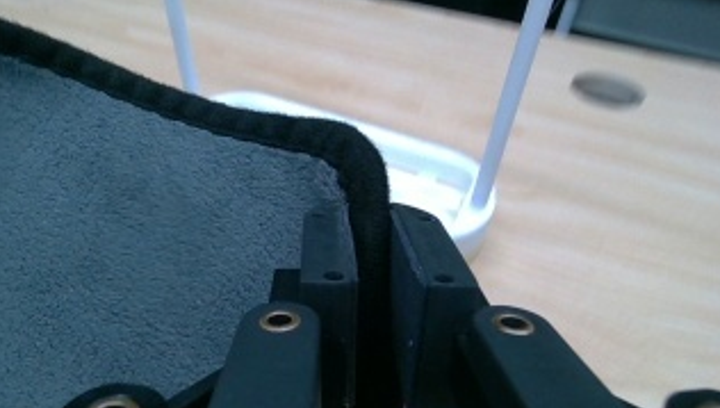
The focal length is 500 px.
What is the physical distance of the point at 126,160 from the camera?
4.66 inches

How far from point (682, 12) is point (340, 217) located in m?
1.61

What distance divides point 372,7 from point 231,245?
16.37 inches

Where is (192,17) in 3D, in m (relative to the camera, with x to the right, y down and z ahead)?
(-0.148, -0.165, 0.435)

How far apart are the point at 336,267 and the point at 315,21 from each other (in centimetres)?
40.0

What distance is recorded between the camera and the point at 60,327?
0.10 meters

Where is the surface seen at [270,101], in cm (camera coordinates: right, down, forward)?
(-5.3, -6.0, 28.9)

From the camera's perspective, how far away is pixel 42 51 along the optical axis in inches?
5.56

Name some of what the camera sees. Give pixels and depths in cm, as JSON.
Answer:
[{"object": "hem", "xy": [190, 103], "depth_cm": 12.0}]

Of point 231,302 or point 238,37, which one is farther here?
point 238,37

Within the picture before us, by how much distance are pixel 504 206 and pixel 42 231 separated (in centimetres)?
21.4

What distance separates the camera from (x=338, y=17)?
1.478 feet

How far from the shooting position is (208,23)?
1.396 feet

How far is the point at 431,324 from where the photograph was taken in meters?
0.08

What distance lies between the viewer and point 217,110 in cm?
11.7

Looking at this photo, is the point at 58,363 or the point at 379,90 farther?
the point at 379,90

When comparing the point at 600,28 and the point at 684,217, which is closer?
the point at 684,217

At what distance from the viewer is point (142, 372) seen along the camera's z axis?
0.10 metres
